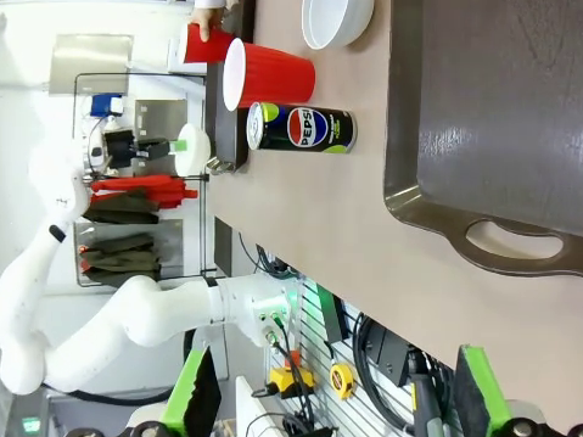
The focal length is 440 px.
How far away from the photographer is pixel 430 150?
1.230 feet

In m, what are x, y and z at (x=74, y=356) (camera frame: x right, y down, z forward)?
(-0.469, 0.287, 0.839)

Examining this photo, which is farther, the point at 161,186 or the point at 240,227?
the point at 161,186

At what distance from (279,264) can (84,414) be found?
438.6 centimetres

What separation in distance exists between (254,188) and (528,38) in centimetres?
61.5

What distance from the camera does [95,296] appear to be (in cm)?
419.8

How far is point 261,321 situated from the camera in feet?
3.332

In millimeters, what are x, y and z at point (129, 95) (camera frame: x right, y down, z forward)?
(-1504, -1132, 3801)

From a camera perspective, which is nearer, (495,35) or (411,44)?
(495,35)

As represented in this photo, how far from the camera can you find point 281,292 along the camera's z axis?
1.033 meters

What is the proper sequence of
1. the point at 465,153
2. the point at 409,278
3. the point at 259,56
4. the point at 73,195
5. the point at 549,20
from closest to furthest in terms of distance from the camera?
the point at 549,20
the point at 465,153
the point at 409,278
the point at 259,56
the point at 73,195

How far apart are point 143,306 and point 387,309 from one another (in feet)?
2.011

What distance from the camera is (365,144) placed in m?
0.477

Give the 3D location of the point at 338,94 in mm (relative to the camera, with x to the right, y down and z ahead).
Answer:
(57, -153, 526)

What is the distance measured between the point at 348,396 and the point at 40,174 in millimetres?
782

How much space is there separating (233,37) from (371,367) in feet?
2.378

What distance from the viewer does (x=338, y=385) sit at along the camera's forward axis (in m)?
0.817

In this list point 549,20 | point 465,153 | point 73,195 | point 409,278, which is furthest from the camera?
point 73,195

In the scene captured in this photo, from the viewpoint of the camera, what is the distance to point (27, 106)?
343.7 cm

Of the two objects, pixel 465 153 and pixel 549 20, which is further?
pixel 465 153

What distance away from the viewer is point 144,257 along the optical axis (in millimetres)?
4271

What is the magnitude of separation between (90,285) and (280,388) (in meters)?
3.816

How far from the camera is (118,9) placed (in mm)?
3530
